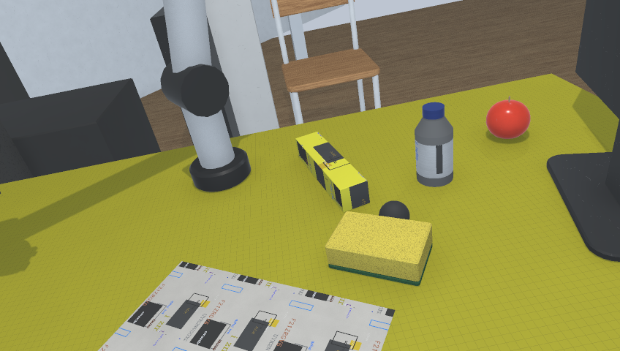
Input: Let me know the depth of the box at (333, 172). I need it in inches.
Output: 25.3 inches.
Input: Let me know the depth of the sponge at (381, 247). I need it in inches.
Output: 19.4 inches.
Input: Let me know the depth of the bottle at (434, 147). I need it in inches.
Output: 23.7 inches.
